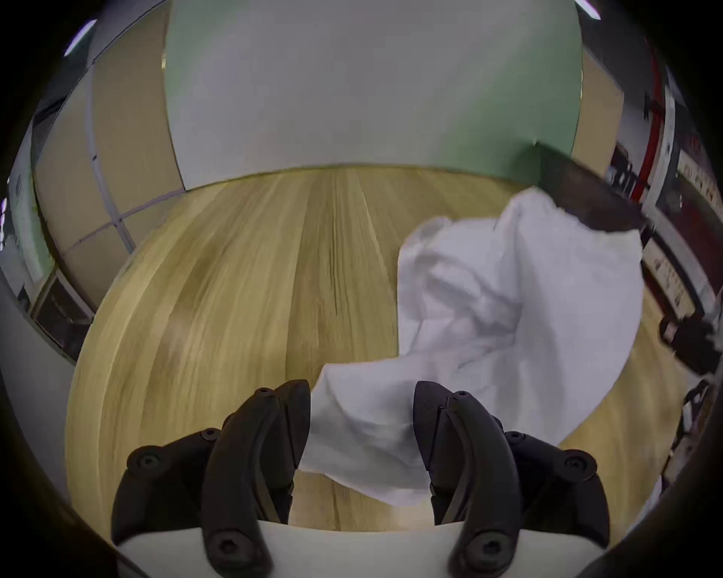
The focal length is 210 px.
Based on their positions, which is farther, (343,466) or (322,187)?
(322,187)

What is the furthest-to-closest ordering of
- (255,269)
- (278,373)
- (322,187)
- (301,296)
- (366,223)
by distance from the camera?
1. (322,187)
2. (366,223)
3. (255,269)
4. (301,296)
5. (278,373)

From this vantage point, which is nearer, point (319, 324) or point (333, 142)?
point (319, 324)

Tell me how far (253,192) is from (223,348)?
305 millimetres

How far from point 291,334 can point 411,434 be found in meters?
0.109

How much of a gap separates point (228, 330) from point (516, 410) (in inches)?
8.75

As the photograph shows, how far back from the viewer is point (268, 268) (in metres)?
0.202

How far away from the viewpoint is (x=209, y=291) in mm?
182

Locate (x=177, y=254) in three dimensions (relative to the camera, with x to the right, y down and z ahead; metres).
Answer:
(-0.259, -0.050, 0.225)

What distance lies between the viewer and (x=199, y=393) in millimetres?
117

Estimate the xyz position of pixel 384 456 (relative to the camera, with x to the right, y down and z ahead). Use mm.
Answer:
(12, 93, 95)

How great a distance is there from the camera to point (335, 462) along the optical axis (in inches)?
3.63

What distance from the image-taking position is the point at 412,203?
28.8cm

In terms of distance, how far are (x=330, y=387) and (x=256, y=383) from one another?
0.055 m

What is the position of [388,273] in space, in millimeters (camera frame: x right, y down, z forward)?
(25, -15, 197)

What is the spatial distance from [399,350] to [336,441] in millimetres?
73

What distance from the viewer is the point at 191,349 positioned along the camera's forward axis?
0.461 feet

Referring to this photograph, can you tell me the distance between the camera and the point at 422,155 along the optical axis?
42.3 cm

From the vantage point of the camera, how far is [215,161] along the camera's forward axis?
1.216 ft

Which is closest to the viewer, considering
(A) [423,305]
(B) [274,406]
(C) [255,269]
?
(B) [274,406]

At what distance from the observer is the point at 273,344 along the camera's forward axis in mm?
149

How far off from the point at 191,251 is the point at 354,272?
226 millimetres

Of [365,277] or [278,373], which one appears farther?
[365,277]
